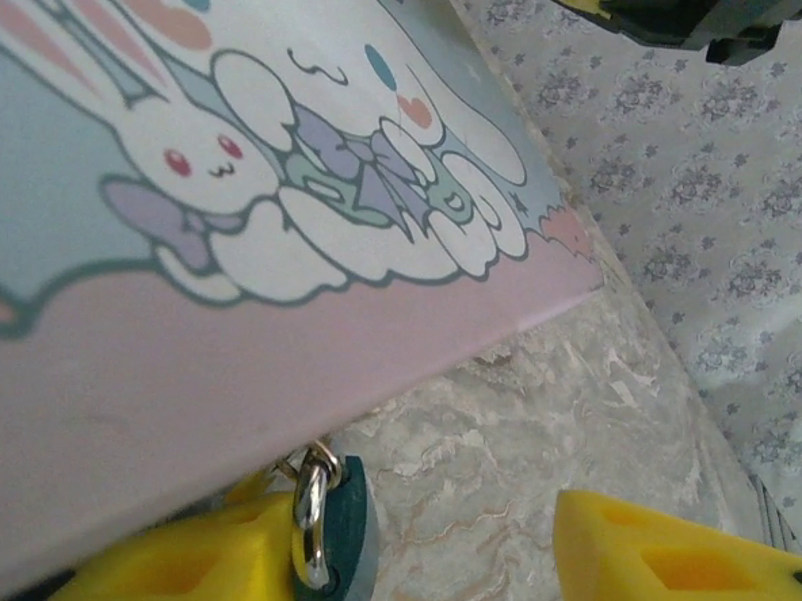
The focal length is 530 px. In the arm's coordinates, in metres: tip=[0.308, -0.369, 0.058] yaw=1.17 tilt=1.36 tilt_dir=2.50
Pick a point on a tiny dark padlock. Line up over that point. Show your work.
Tiny dark padlock: pixel (340, 543)
Where the gripper would land: (289, 577)
Gap right in the image ~ -0.011 m (measured in the arm's xy plane; from this camera angle, the point appears right of the landing spot)
Gap up in the image ~ -0.005 m (measured in the arm's xy plane; from this camera angle, the point appears above the landing spot)
Image right, in the arm's axes = (cos(yaw), sin(yaw)) = (cos(1.17), sin(1.17)) = (0.390, 0.921)
Image up, in the arm's axes = (-sin(yaw), cos(yaw)) = (-0.921, 0.390)
Move = gap right * image right + gap up * image up = -0.011 * (0.390, 0.921) + (-0.005) * (-0.921, 0.390) = (0.000, -0.012) m
Target = tip + move = (0.308, -0.369) + (0.000, -0.012) = (0.308, -0.381) m
Distance to move = sqrt(0.000**2 + (-0.012)**2) = 0.012 m
Already lined up (within 0.02 m)? 0.012 < 0.02, so yes
